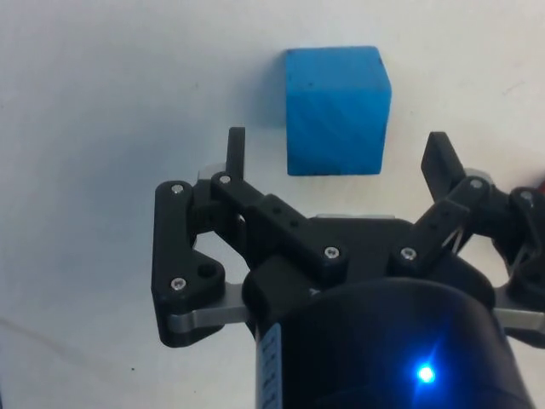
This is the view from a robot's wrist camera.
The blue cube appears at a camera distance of 0.244 m.
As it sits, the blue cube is 0.054 m tall.
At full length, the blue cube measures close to 0.068 m.
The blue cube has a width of 0.048 m.
